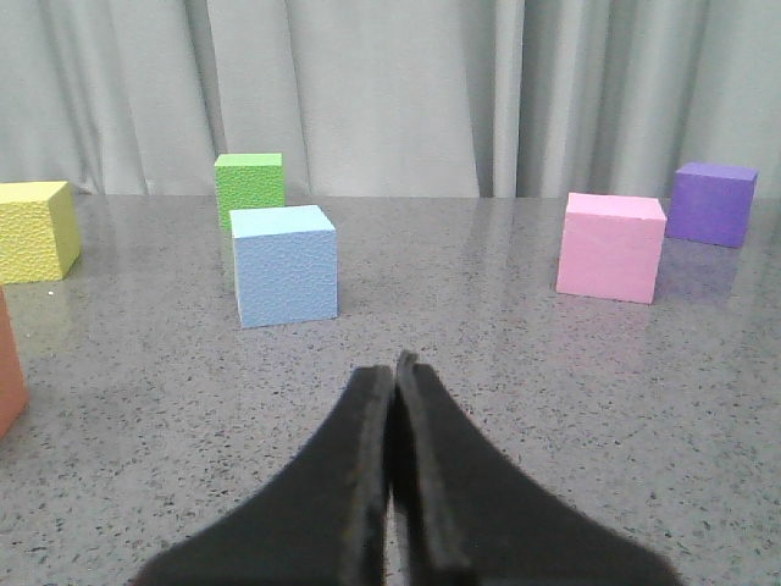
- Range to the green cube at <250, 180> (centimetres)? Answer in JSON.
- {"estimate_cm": 55.0}
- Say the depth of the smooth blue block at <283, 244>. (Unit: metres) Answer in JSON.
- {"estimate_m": 0.358}
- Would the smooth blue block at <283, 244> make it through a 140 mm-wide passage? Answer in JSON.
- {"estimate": true}
